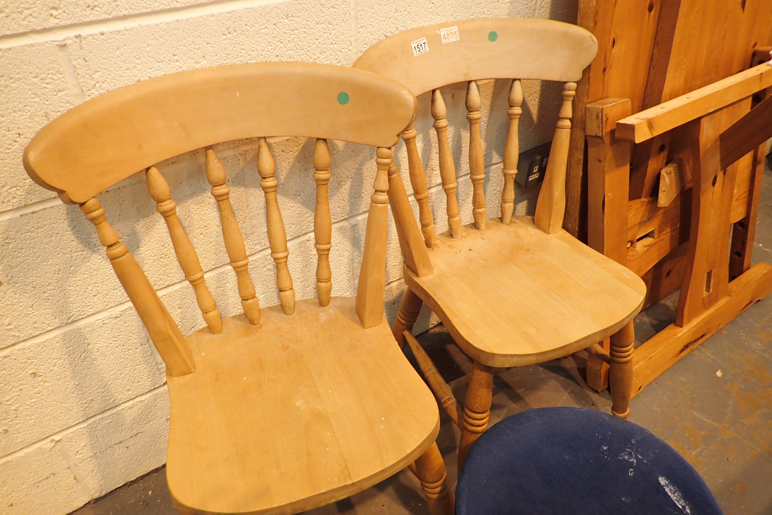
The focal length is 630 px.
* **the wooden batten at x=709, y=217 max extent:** 0.419 m
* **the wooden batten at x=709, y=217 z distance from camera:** 1.282 m
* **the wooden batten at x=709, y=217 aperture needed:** 0.076 m
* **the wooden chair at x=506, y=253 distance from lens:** 1.107 m
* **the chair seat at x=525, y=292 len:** 0.376 m
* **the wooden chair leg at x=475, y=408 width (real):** 0.042 m
